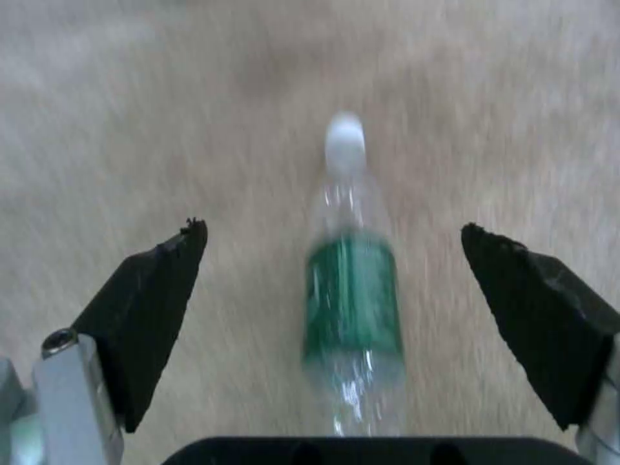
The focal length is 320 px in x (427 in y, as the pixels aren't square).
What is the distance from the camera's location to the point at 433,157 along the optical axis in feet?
0.949

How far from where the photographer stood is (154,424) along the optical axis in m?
0.186

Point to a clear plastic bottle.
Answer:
(352, 285)

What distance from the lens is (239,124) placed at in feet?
0.936

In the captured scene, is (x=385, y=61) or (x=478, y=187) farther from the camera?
(x=385, y=61)

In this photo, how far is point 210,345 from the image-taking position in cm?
20.7

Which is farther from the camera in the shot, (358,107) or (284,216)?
(358,107)

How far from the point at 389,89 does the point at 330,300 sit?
219mm

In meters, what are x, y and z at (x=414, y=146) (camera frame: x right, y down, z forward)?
(0.097, -0.061, 0.293)

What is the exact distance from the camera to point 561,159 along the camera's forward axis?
11.93 inches

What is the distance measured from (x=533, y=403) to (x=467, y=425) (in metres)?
0.051

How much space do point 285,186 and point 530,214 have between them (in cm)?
21.4

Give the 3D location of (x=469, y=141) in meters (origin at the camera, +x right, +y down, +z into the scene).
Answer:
(0.154, -0.067, 0.301)

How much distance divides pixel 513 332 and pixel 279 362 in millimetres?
145

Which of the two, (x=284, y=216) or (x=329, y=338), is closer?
(x=329, y=338)

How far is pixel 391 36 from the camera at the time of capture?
0.358 metres

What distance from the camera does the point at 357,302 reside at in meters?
0.165

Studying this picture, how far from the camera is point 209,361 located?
20.3 cm
